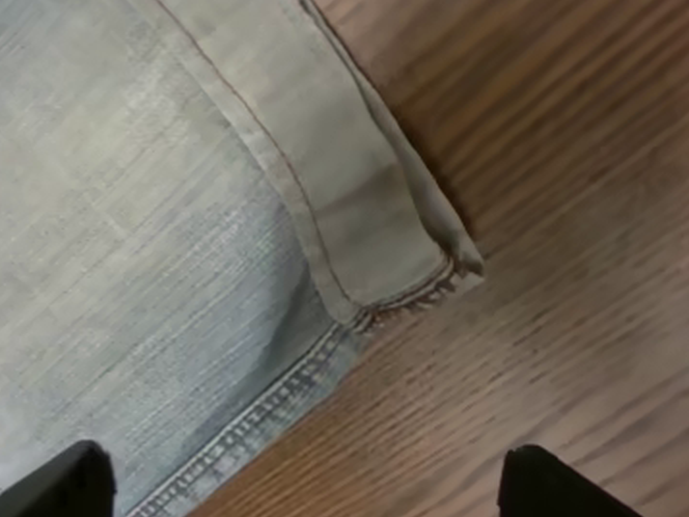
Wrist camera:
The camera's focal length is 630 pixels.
Point (450, 361) — depth?
18.2 centimetres from the camera.
For this image, determine the depth of point (112, 271).
Estimated at 18.3 centimetres.
How far is point (446, 126) from where the picture was taken?
I'd estimate 15.8 centimetres.
How far off is point (358, 483) from whoever took this picture?
It's about 20.2 centimetres away.
